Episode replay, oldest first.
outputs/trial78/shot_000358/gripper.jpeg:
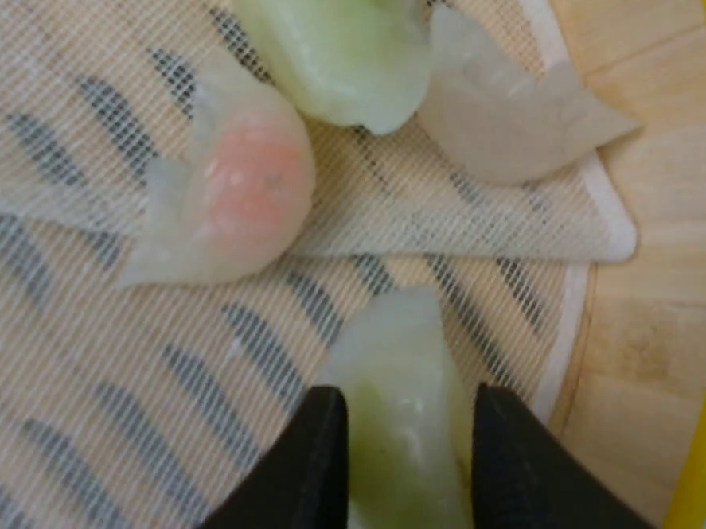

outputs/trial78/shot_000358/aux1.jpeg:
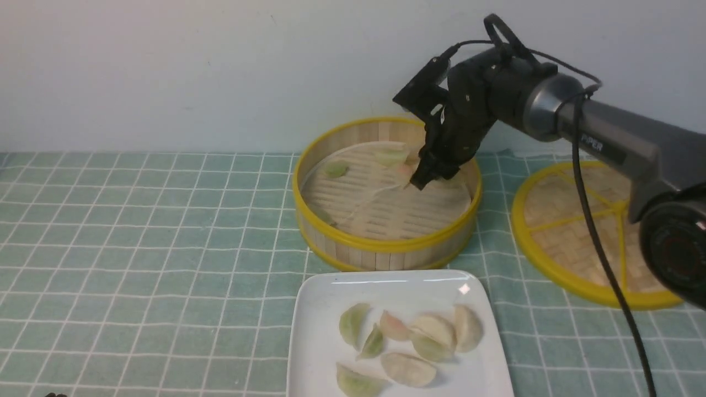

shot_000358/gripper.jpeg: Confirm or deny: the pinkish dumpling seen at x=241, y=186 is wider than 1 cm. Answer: Yes.
